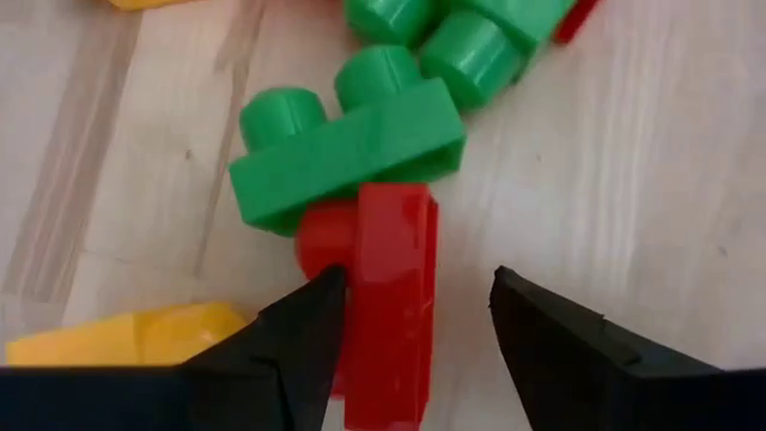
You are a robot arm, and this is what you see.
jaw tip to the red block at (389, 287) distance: 2 cm.
